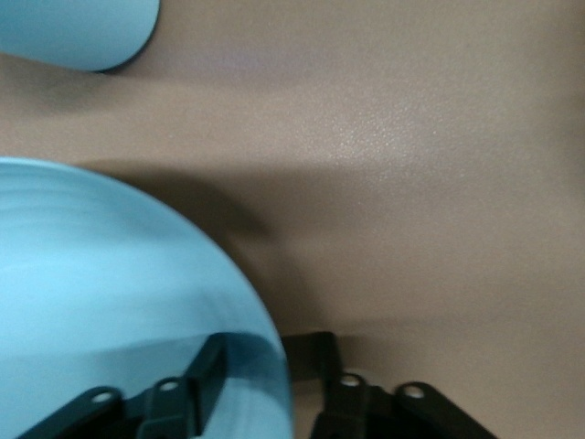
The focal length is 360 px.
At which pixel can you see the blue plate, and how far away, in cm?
[109, 293], 14.2 cm

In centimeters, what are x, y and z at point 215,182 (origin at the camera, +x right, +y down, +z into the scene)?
(-3.3, -1.6, 14.6)

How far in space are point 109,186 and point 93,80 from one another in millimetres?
52

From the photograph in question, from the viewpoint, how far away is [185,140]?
0.14m

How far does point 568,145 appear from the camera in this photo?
0.14 metres

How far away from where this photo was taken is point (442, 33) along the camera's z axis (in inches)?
5.37

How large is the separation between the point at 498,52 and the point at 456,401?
14.8 cm

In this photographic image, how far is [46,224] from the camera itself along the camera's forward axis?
133 mm

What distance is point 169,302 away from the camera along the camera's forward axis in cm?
14.2

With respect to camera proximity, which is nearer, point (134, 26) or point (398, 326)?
point (134, 26)

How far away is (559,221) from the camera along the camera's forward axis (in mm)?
145

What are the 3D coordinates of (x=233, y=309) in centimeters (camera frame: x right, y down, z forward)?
(-2.4, 3.4, 13.6)

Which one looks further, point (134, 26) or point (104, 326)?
point (104, 326)

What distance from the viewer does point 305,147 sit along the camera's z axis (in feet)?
0.47

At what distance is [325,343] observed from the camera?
0.15 m

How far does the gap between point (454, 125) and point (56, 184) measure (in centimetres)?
15.2

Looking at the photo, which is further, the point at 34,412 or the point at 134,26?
the point at 34,412

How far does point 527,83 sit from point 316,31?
0.09 meters
